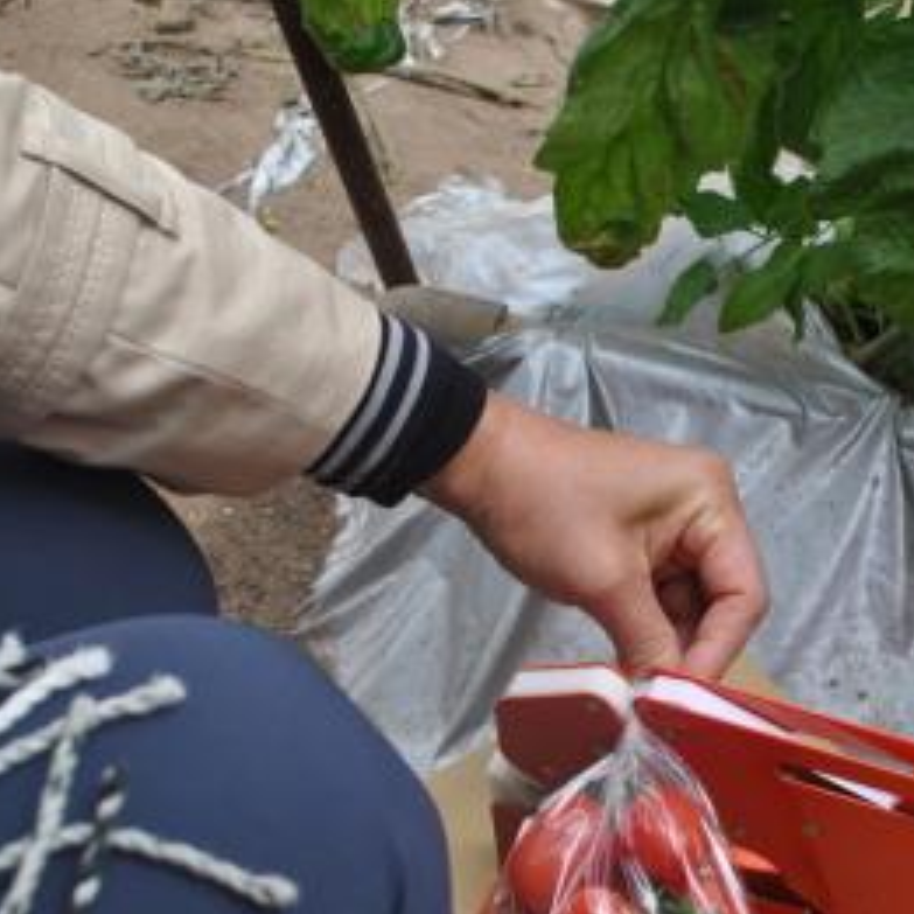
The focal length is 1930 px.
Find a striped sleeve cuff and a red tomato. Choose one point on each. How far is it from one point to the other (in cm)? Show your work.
Striped sleeve cuff: at (404, 418), depth ≈ 76.0 cm
Red tomato: at (555, 852), depth ≈ 72.6 cm
Offset in the image plane ≈ 17.9 cm
Depth offset = 76.0 − 72.6 = 3.4 cm
Distance = √(offset in the image plane² + depth offset²) = √(17.9² + 3.4²) = 18.2 cm
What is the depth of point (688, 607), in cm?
82.5
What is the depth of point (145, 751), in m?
0.519
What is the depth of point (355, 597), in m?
1.133
